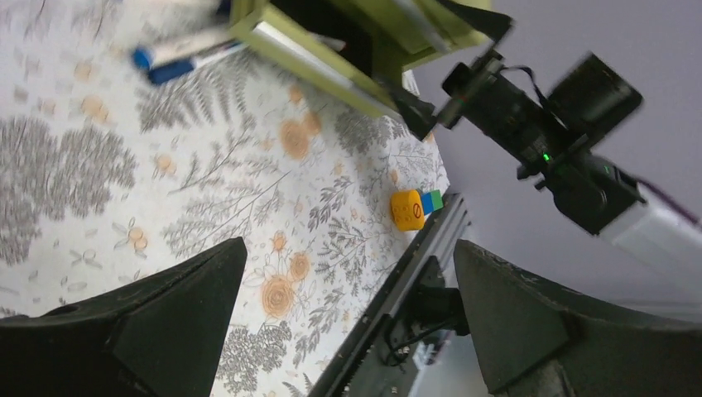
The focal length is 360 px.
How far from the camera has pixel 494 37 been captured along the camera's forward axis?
32.8cm

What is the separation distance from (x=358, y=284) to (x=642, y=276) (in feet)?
1.979

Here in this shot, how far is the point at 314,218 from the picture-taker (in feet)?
1.353

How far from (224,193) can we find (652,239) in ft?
1.365

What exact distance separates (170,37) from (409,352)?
1.587 feet

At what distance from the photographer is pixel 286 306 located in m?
0.364

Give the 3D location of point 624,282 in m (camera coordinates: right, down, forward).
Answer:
(0.547, 0.161, 0.708)

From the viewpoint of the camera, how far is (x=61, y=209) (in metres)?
0.228

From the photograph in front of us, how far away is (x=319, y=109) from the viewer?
447 millimetres

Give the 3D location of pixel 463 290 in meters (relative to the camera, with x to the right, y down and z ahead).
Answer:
(0.043, 0.034, 0.136)

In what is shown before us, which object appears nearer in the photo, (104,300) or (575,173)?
(104,300)

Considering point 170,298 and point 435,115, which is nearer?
point 170,298

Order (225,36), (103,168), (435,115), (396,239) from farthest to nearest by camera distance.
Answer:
(396,239), (435,115), (225,36), (103,168)

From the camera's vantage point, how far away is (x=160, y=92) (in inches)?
11.39

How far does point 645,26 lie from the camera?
51.8 centimetres

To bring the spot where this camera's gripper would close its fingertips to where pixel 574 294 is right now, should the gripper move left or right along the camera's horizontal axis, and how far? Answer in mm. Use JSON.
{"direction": "right", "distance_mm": 58}

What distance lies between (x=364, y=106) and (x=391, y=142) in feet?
0.493

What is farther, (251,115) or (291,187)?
(291,187)

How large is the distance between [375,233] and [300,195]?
14.8 centimetres

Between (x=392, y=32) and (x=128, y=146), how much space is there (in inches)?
13.06

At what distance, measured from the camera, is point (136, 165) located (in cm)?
26.7

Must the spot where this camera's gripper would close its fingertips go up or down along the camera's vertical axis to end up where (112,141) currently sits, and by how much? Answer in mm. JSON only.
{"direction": "up", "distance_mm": 63}

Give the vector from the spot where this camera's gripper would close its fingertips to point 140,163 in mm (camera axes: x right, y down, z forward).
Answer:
(-160, -48, 120)

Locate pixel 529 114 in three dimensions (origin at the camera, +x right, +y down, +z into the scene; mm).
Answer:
(182, -90, 364)

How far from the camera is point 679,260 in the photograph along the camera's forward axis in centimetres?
34.6

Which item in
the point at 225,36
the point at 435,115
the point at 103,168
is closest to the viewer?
the point at 103,168

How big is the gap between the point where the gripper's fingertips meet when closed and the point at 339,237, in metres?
0.296
